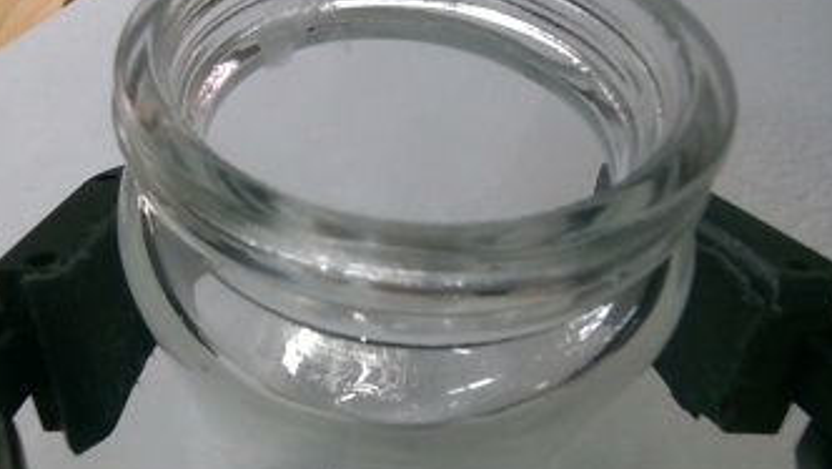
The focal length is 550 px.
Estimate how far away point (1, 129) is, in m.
0.251
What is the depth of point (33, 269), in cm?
7.2
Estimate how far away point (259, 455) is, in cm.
16.3
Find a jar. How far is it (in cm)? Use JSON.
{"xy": [427, 119], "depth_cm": 24.3}
